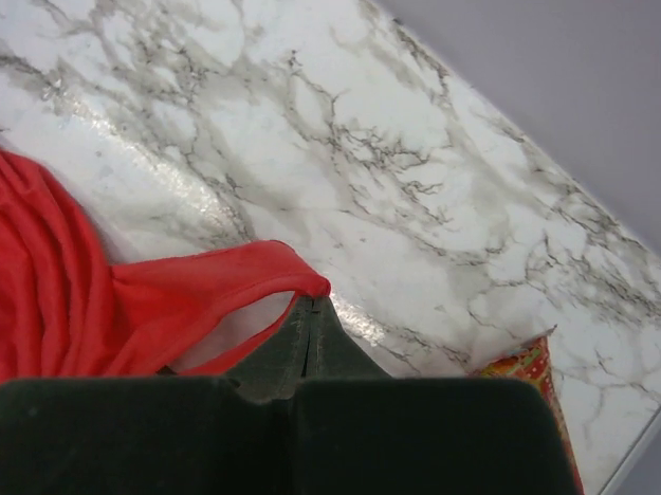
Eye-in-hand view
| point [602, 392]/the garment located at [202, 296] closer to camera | The garment located at [202, 296]. |
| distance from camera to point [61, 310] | 0.303 m. |
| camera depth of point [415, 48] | 0.364 m. |
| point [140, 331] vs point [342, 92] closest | Point [140, 331]. |
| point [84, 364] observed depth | 0.290 m. |
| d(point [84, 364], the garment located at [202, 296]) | 0.098 m. |
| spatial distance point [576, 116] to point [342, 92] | 0.188 m. |
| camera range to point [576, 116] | 0.320 m. |
